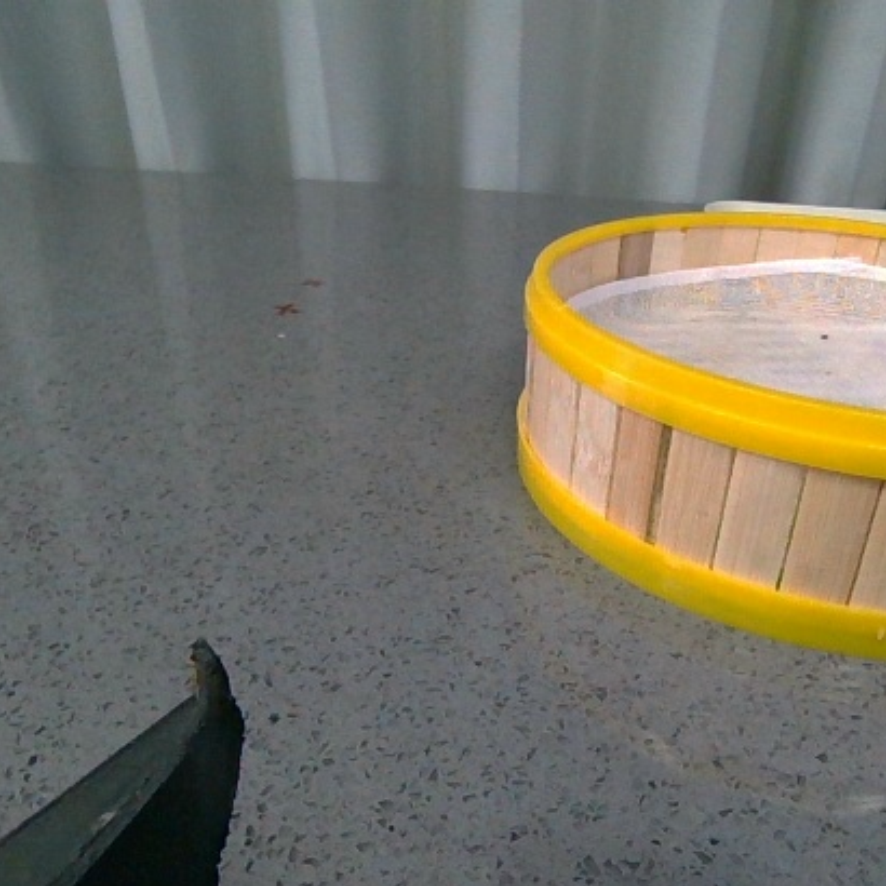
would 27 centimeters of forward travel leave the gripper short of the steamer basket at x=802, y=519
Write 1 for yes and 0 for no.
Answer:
0
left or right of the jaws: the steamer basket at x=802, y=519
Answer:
right
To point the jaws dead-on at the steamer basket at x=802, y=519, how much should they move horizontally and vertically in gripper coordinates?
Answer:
right: 6.3 centimeters, then down: 3.5 centimeters
